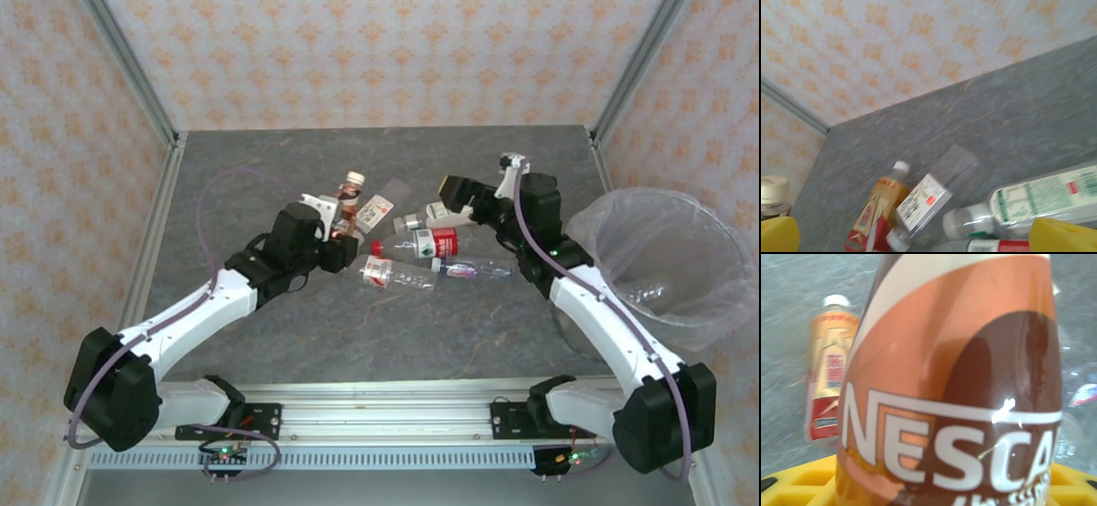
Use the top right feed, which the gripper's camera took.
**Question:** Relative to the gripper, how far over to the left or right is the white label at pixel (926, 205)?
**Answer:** Right: 19 millimetres.

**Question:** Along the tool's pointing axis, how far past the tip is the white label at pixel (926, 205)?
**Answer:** 208 millimetres.

